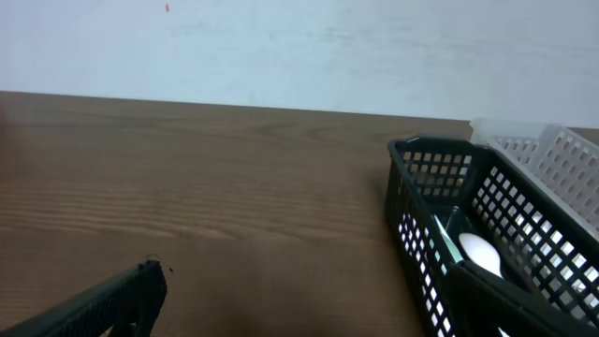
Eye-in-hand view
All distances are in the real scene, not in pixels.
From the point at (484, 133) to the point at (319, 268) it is 262mm.
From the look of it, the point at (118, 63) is 562mm from the camera.
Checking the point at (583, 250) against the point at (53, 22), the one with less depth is the point at (583, 250).
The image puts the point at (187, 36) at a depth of 536mm.
